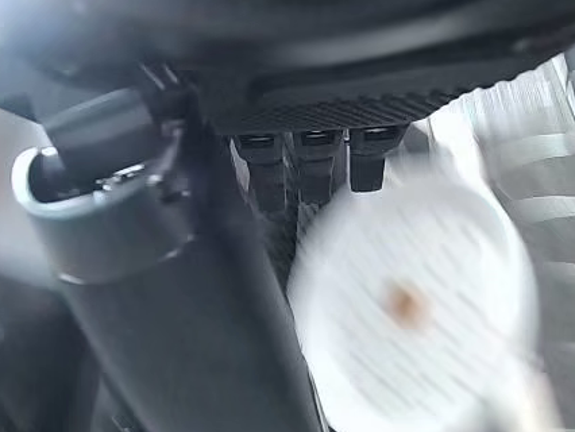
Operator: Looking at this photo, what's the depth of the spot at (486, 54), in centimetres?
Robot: Looks like 5.2 centimetres.
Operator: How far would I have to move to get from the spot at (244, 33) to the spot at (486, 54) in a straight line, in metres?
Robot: roughly 0.030 metres
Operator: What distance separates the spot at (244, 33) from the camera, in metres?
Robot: The depth is 0.049 metres.
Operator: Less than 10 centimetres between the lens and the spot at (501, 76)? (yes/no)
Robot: Yes.
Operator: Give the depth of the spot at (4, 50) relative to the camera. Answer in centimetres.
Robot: About 5.1 centimetres from the camera.
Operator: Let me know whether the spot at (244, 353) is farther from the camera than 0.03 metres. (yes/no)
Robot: Yes.
